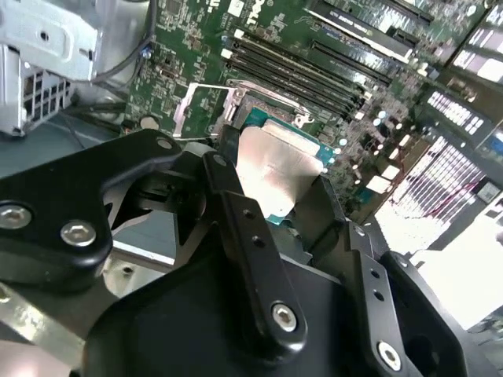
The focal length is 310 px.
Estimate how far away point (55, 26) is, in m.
0.225
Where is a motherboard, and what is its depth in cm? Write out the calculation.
Position in the image: (328, 75)
Opposite edges: (128, 102), (416, 102)
Size in pixels = 416 - 128 = 288 px
True size: about 31.0 cm
Depth = focal length * true size / size in pixels = 310 * 31.0 / 288 = 33.4 cm
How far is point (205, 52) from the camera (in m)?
0.308
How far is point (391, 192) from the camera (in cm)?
34.9
